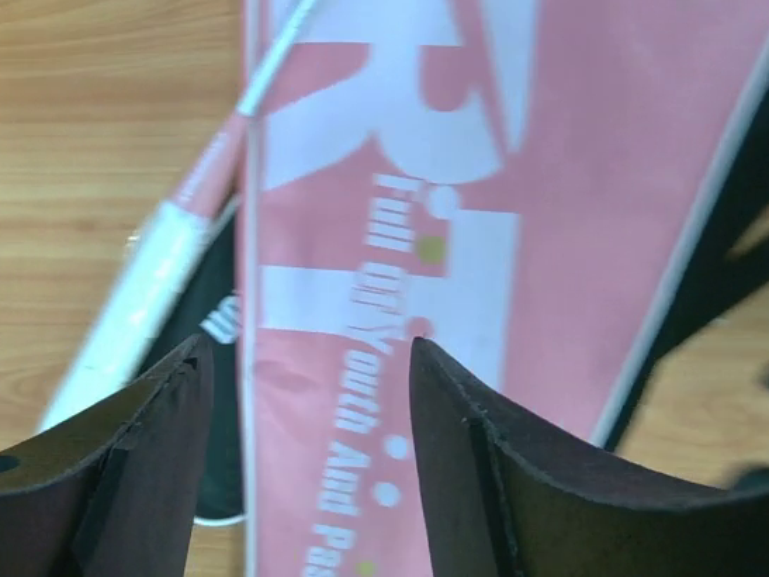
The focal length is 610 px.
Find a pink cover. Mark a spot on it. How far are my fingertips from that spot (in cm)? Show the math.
Where the fingertips would meet: at (310, 347), depth: about 14.9 cm
Pink cover: at (496, 132), depth: about 23.2 cm
Ahead = object depth - fingertip depth = 23.2 - 14.9 = 8.3 cm
Right of the fingertips: about 7.1 cm
Down from the fingertips: about -7.2 cm
Straight-line distance = sqrt(ahead^2 + right^2 + down^2) = sqrt(8.3^2 + 7.1^2 + (-7.2)^2) = 13.1 cm
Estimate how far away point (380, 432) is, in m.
0.262
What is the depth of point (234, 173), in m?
0.246
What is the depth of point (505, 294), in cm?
24.2
